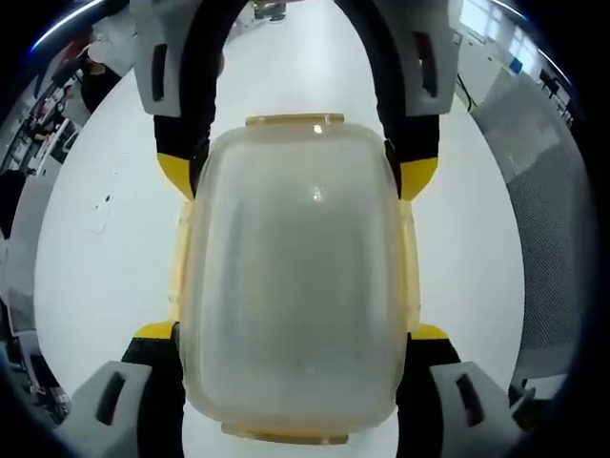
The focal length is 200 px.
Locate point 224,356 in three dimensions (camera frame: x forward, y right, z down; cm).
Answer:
(13.3, -6.2, 10.2)

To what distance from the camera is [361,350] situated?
0.13 metres

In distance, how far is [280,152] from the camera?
0.17 meters

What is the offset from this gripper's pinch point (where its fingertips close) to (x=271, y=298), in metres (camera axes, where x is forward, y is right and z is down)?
(0.021, -0.019, 0.000)

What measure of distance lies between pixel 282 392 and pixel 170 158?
179 mm

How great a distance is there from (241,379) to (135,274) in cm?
15.3

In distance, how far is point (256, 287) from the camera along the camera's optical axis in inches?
5.79

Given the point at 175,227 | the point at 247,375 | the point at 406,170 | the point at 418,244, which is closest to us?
the point at 406,170

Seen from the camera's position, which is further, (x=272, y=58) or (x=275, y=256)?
(x=272, y=58)

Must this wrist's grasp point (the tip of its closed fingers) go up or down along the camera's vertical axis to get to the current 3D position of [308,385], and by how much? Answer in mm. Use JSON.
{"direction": "down", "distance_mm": 72}

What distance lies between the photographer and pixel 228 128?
8.22 inches

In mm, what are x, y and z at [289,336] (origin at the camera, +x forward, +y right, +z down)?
(138, -8, 80)

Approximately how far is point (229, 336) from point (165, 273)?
0.09m

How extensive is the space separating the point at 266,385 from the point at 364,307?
0.10 m

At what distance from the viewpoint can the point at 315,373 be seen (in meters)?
0.13

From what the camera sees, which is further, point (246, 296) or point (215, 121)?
point (215, 121)

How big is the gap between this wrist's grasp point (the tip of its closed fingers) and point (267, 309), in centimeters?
3.1

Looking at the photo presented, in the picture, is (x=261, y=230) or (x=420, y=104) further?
(x=261, y=230)

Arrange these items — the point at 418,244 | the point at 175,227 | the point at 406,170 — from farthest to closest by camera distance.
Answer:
the point at 175,227
the point at 418,244
the point at 406,170

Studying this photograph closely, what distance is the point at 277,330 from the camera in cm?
14.0

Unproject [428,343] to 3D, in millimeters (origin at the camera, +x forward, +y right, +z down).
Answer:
(69, 60, 53)

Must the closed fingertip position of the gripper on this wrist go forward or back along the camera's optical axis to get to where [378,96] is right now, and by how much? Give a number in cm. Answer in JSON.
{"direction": "back", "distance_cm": 6.3}

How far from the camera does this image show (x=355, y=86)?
0.22m

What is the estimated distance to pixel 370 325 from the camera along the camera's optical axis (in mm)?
139

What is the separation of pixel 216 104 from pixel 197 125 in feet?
0.72

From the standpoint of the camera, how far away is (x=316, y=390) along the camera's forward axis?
0.408 feet

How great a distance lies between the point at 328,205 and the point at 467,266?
0.15 meters
